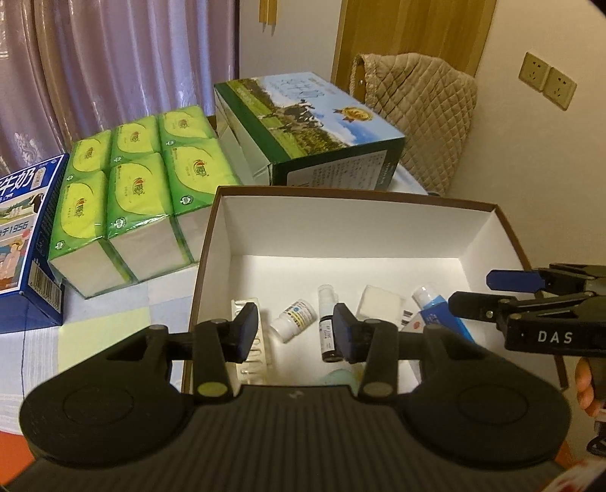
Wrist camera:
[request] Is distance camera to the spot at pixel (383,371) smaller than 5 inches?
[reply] Yes
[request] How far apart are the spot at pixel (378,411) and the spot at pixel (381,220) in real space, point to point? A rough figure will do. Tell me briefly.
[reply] Roughly 11 inches in a straight line.
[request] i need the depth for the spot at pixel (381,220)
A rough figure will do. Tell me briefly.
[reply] 12 inches from the camera.
